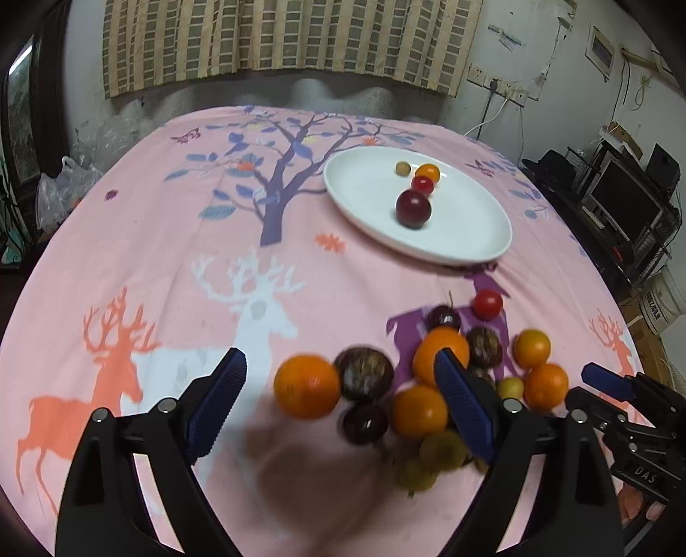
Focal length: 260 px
What depth would a depth sensor at the camera report for the large orange @ (307, 386), in mm? Use a full sentence.
=> The picture puts the large orange @ (307, 386) at a depth of 145 mm.
Checking: how far is the dark plum @ (413, 208) from my camera right now, in mm? Use a full sentence.
=> The depth at the dark plum @ (413, 208) is 276 mm.
Depth reading at the pink tablecloth @ (180, 240), in mm? Use a full sentence.
=> Measured from the camera, the pink tablecloth @ (180, 240) is 237 mm away.
Who's closer to the camera, the small orange fruit @ (428, 173) or the white plate @ (472, 240)? Use a full sentence.
=> Of the small orange fruit @ (428, 173) and the white plate @ (472, 240), the one in front from the camera's view is the white plate.
Is pixel (444, 346) more remote from the camera than pixel (426, 232)?
=> No
